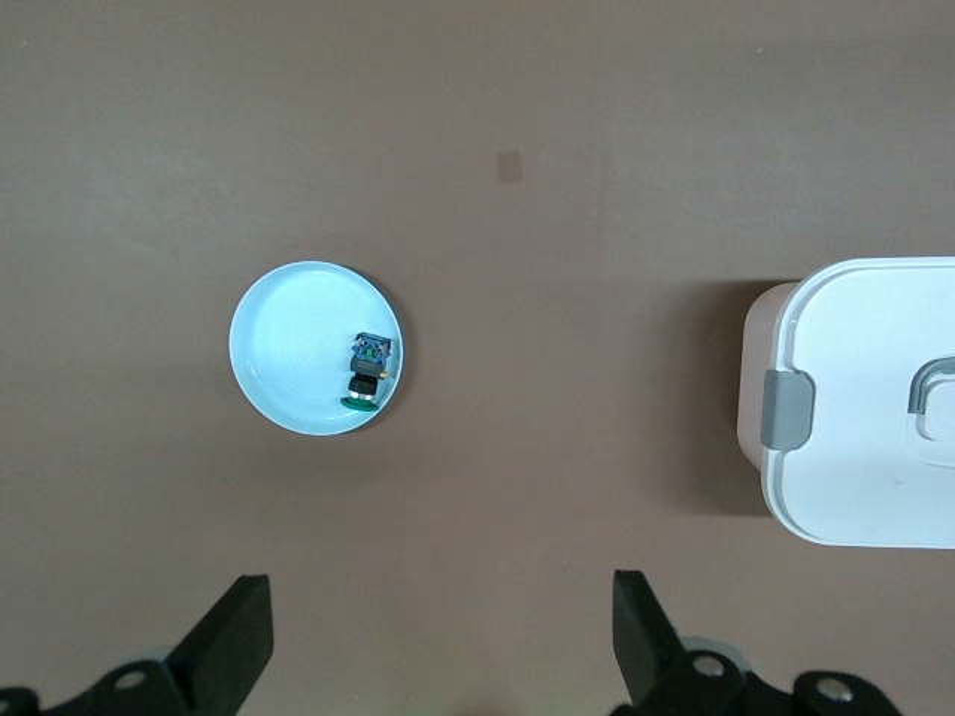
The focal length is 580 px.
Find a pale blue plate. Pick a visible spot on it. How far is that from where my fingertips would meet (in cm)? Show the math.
Where the fingertips would meet: at (445, 583), depth ≈ 16.4 cm
Pale blue plate: at (285, 351), depth ≈ 61.8 cm
Forward = object depth - fingertip depth = 61.8 - 16.4 = 45.4 cm
Right of the fingertips ≈ -20.0 cm
Down from the fingertips ≈ -7.6 cm
Straight-line distance = √(forward² + right² + down²) = √(45.4² + (-20.0)² + (-7.6)²) = 50.2 cm
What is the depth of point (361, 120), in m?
0.577
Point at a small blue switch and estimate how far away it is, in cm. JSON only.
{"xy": [366, 372], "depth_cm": 59.1}
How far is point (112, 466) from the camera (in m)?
0.652
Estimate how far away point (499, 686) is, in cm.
67.7
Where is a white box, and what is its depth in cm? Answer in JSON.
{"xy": [873, 388], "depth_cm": 45.0}
